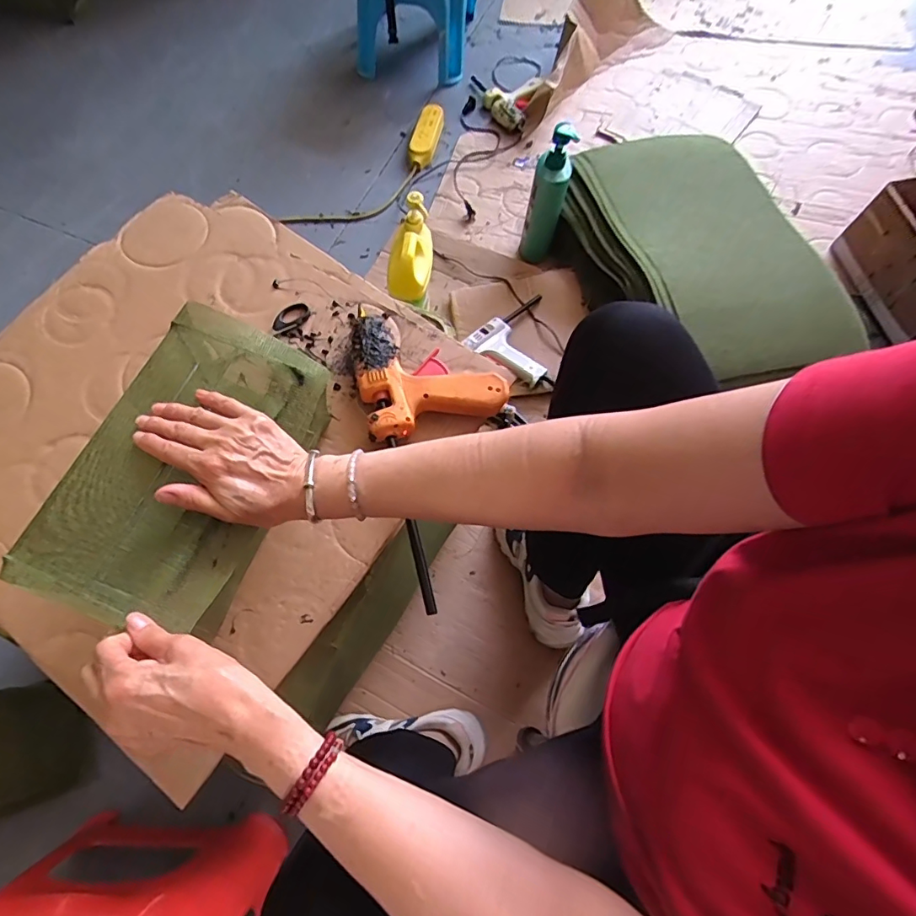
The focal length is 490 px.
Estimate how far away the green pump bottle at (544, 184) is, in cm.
96.0
